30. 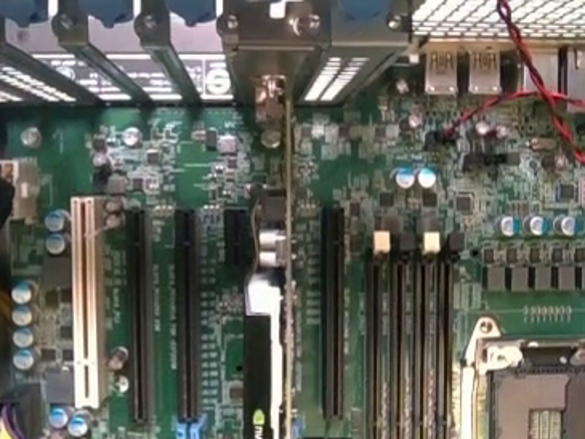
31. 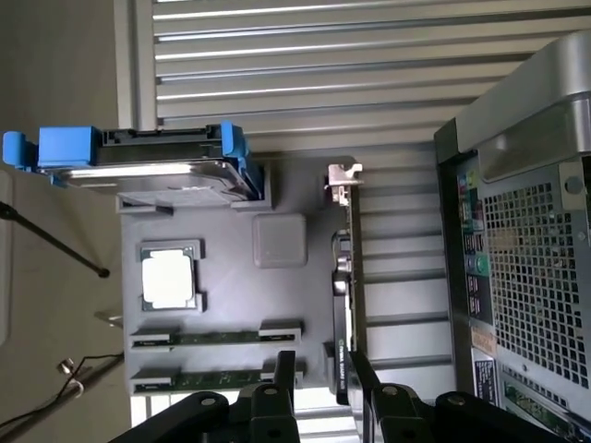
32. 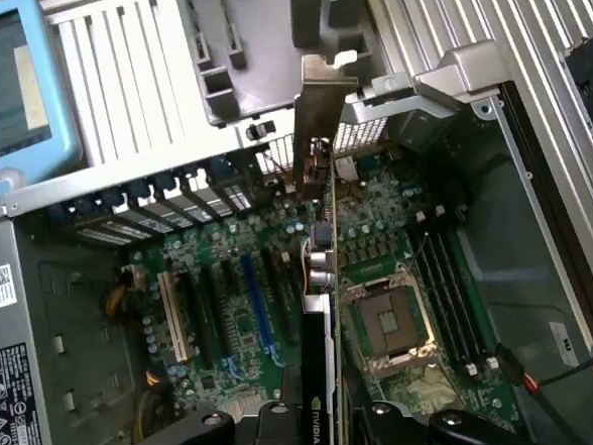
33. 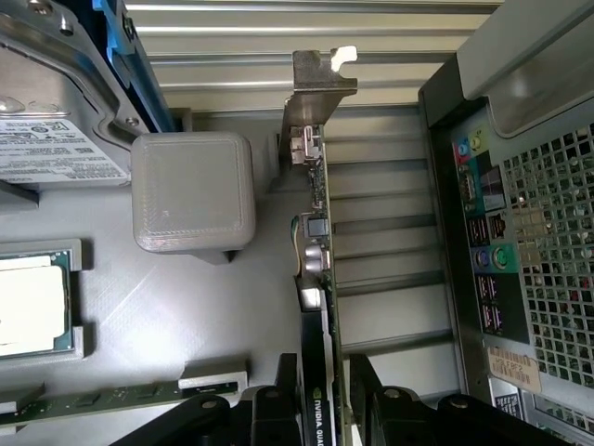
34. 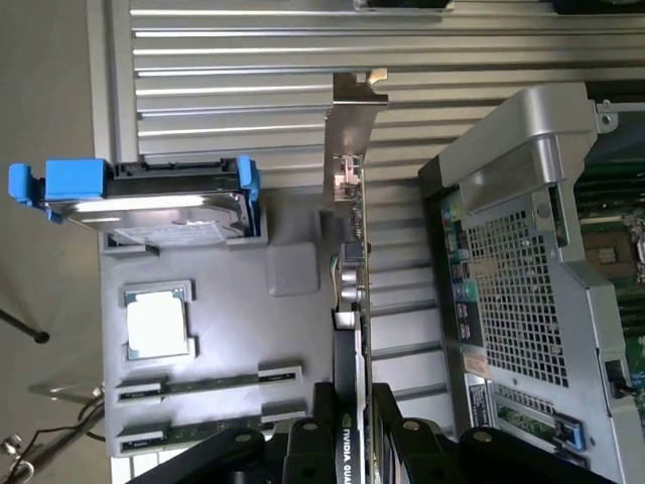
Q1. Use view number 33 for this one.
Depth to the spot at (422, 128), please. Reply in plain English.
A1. The spot at (422, 128) sits about 25.0 centimeters away.

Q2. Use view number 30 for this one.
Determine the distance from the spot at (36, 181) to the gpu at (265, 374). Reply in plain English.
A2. I get 13.0 centimeters.

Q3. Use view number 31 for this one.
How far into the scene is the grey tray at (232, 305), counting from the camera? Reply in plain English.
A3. Estimated at 32.7 centimeters.

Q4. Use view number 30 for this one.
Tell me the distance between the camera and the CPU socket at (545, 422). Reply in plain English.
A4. Close to 27.9 centimeters.

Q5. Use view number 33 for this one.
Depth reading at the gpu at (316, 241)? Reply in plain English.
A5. Somewhere near 15.4 centimeters.

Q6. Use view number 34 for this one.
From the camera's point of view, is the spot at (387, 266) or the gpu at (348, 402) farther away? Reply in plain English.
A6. Probably the spot at (387, 266).

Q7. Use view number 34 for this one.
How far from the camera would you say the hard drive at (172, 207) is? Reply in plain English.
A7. Around 20.9 centimeters.

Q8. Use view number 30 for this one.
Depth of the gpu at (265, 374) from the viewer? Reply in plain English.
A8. Estimated at 20.0 centimeters.

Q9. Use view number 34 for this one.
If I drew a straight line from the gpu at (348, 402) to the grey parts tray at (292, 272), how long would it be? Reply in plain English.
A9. About 9.5 centimeters, straight-line.

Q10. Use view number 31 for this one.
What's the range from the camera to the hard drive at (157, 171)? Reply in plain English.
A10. The camera is 18.7 centimeters from the hard drive at (157, 171).

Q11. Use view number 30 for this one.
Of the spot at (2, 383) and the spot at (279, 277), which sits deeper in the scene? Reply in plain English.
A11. The spot at (2, 383).

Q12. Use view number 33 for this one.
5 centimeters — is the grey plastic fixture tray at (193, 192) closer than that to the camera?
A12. No

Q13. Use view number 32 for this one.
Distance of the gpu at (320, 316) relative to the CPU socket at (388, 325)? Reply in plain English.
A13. It comes to 27.3 centimeters.

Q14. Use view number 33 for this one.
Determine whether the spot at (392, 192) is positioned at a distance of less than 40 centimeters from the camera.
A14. Yes

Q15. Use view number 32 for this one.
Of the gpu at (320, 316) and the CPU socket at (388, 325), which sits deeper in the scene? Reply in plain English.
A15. The CPU socket is further away.

